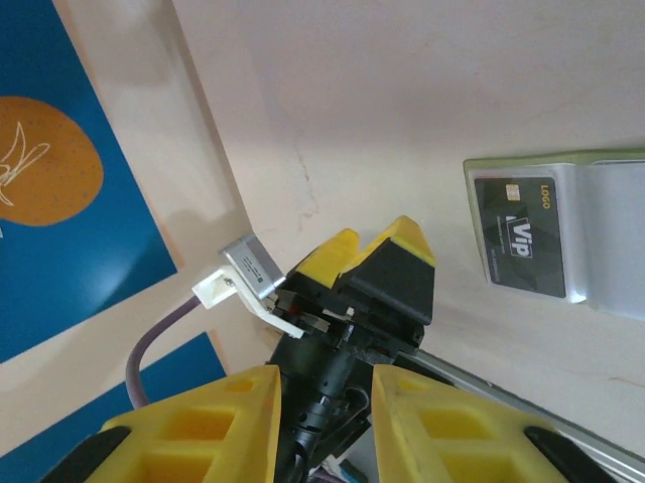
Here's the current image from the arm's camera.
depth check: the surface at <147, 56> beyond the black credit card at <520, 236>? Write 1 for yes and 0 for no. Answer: 1
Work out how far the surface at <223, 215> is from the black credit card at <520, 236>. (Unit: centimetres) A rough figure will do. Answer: About 51 cm apart.
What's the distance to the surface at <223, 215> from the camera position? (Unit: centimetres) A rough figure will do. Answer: Approximately 68 cm.
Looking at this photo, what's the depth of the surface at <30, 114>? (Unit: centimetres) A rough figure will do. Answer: Somewhere near 49 cm.
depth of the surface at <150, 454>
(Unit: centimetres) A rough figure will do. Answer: Around 6 cm.
